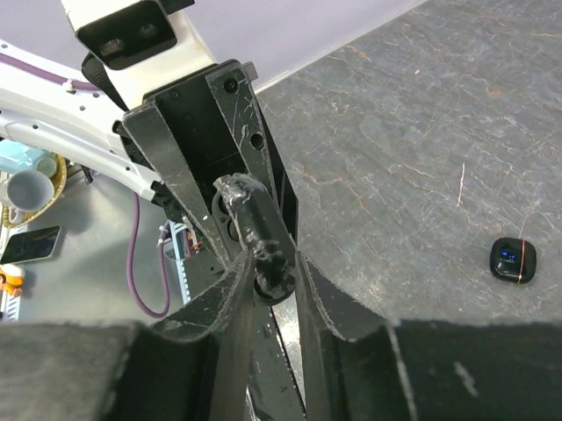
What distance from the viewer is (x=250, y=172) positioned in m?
0.191

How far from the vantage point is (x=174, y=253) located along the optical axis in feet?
1.912

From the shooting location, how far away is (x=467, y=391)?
0.030 metres

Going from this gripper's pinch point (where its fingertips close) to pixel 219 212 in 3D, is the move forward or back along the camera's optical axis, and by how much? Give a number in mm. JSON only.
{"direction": "forward", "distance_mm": 33}

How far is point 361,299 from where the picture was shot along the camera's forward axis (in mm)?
448

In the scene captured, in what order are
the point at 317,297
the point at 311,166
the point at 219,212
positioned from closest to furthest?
the point at 317,297, the point at 219,212, the point at 311,166

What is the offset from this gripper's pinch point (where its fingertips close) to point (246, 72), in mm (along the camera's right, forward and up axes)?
(-16, 36, 96)

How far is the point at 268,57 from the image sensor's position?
2.374 ft

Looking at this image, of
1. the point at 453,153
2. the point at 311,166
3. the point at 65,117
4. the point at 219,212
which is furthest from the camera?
the point at 311,166

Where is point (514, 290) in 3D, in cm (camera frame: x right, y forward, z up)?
(27.3, 39.5, -9.2)

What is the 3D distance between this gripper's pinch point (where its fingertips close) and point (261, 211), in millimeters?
24

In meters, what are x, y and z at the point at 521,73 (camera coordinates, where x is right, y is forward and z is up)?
(0.369, 0.518, 0.211)

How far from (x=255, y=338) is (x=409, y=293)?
0.213 meters

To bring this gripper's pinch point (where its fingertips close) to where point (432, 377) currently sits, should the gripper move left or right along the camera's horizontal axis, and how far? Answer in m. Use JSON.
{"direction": "right", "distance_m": 0.016}

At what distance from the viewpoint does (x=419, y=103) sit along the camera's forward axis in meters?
0.554

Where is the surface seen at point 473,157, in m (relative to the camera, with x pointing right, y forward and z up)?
(0.275, 0.483, 0.076)

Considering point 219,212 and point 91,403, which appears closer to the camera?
point 91,403

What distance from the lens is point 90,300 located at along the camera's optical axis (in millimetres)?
596

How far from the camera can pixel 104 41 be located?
16.5 centimetres

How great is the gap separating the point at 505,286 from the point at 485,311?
39 mm

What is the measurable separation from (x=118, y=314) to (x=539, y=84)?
0.741m

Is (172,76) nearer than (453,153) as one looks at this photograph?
Yes

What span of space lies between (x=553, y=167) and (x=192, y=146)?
1.542 ft

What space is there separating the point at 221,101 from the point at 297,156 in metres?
0.409

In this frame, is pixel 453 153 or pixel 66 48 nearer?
pixel 453 153

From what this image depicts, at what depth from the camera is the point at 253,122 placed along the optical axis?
190 millimetres

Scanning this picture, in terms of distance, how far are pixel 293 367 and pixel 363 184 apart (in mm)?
278
